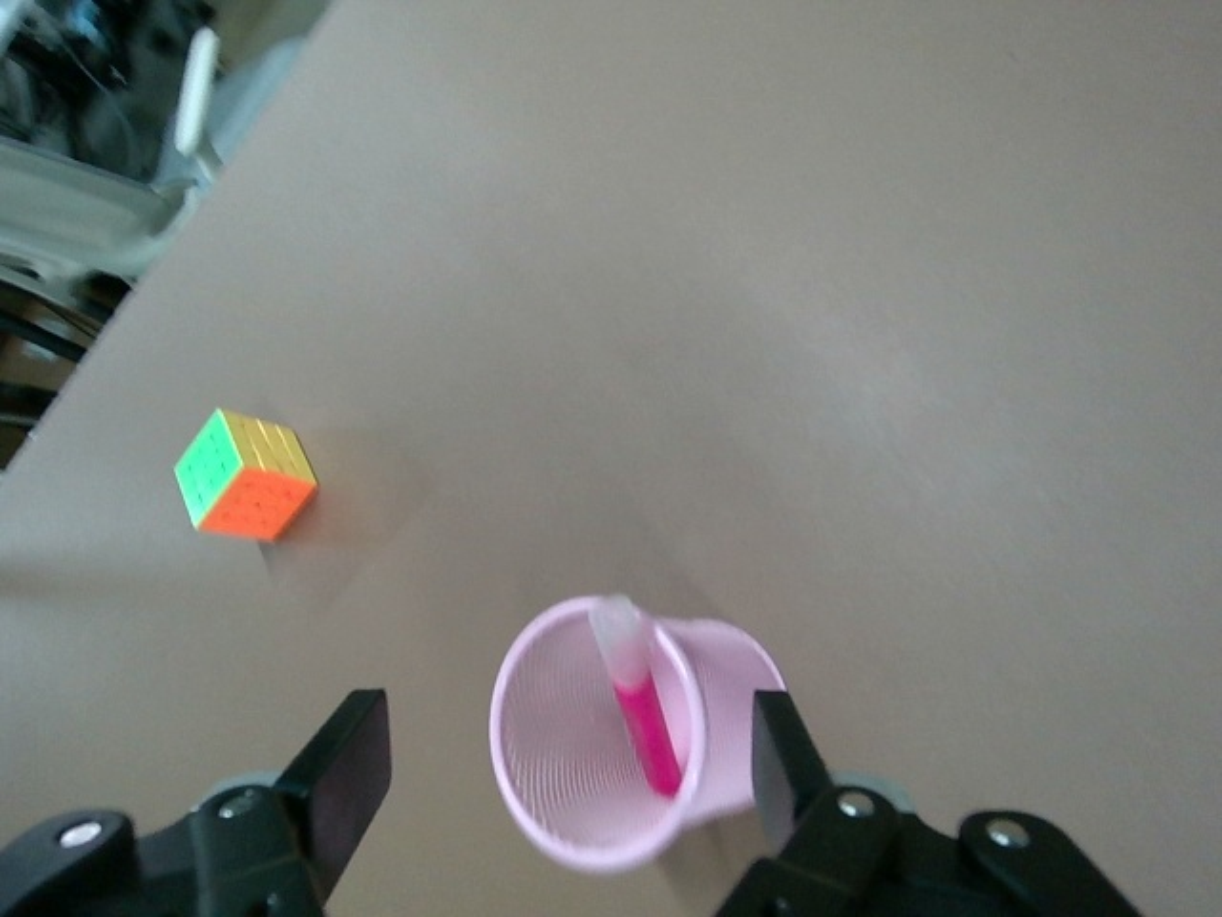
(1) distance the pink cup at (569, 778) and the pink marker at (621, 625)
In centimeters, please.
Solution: 9.1 cm.
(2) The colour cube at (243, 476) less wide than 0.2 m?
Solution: Yes.
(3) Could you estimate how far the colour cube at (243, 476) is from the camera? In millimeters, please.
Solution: 482 mm.
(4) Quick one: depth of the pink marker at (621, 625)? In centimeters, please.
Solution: 25.5 cm.
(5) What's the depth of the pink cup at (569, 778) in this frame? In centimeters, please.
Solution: 30.4 cm.
